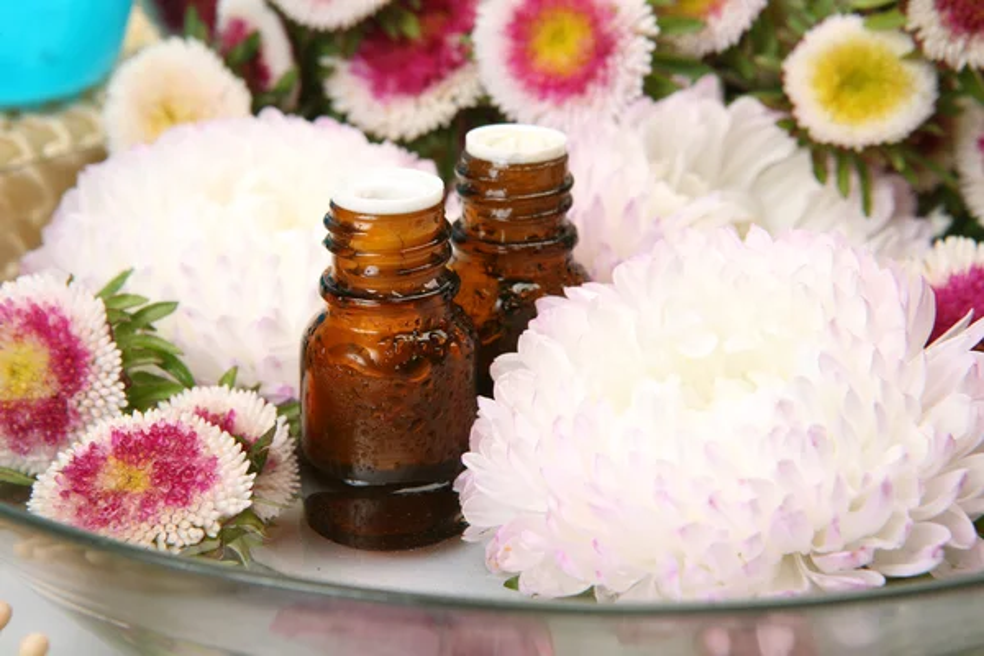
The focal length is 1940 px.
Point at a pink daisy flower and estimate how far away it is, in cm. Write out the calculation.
Pixel: (148, 481)
Endpoints: (33, 489), (251, 474)
Size in pixels = √((251 - 33)² + (489 - 474)²) = 219 px
True size ≈ 3.0 cm
Depth = focal length · true size / size in pixels = 1940 · 3.0 / 219 = 26.6 cm
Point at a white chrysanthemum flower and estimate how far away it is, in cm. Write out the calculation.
Pixel: (218, 235)
Endpoints: (25, 268), (432, 169)
Size in pixels = √((432 - 25)² + (268 - 169)²) = 419 px
True size ≈ 7.0 cm
Depth = focal length · true size / size in pixels = 1940 · 7.0 / 419 = 32.4 cm
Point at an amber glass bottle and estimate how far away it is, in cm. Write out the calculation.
Pixel: (389, 369)
Endpoints: (382, 546), (392, 173)
Size in pixels = √((392 - 382)² + (546 - 173)²) = 373 px
True size ≈ 5.3 cm
Depth = focal length · true size / size in pixels = 1940 · 5.3 / 373 = 27.6 cm
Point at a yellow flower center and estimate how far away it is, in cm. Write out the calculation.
Pixel: (861, 81)
Endpoints: (810, 81), (914, 82)
Size in pixels = √((914 - 810)² + (82 - 81)²) = 104 px
True size ≈ 1.8 cm
Depth = focal length · true size / size in pixels = 1940 · 1.8 / 104 = 33.6 cm
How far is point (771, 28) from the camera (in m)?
0.367
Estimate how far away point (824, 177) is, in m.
0.352
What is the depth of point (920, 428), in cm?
24.9
